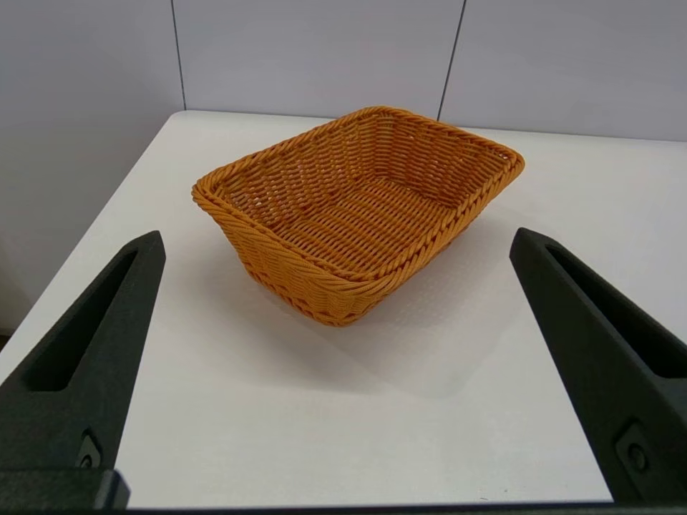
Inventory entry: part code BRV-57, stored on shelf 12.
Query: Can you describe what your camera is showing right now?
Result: A woven orange-brown container sits on a white table in front of light grey panels, with two dark gripper fingers at the sides of the view.
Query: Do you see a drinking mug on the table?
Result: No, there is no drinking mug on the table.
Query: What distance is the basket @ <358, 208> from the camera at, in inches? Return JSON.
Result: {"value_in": 21.1}
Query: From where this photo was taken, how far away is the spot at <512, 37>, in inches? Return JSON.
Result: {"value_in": 26.8}
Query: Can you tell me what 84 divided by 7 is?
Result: 84 divided by 7 is 12.
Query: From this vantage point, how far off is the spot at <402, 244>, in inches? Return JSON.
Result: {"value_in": 19.4}
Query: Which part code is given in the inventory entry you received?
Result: The part code is BRV-57.
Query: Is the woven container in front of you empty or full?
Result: It is empty.
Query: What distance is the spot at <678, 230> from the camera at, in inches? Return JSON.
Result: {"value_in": 23.0}
